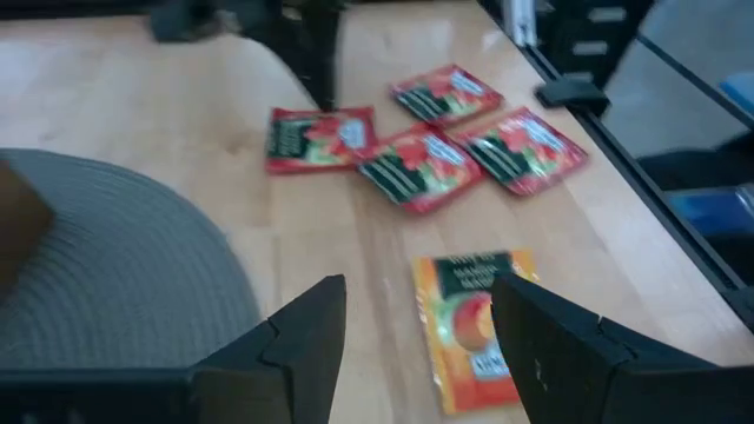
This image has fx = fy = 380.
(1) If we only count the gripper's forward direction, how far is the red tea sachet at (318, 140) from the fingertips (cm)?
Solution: 17 cm.
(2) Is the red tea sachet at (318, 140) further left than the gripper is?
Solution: Yes.
